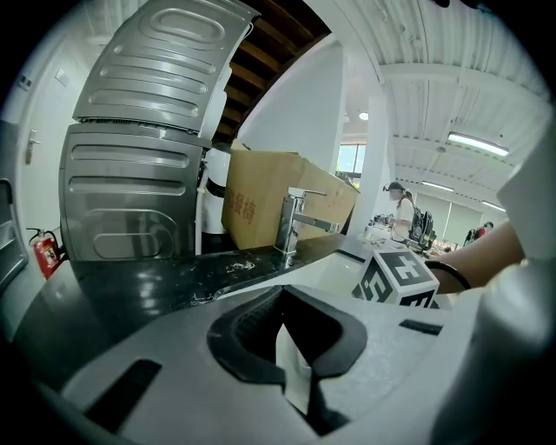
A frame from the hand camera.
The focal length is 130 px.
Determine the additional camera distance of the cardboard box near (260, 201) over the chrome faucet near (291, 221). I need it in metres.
Approximately 0.121 m

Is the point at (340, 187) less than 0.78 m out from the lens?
Yes

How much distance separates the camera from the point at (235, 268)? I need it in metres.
Approximately 0.235 m

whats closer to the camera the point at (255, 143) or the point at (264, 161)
The point at (264, 161)

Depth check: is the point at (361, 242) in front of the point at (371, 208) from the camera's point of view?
Yes

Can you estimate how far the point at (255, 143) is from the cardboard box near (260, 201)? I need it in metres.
Approximately 1.449 m

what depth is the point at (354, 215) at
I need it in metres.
Approximately 1.519 m

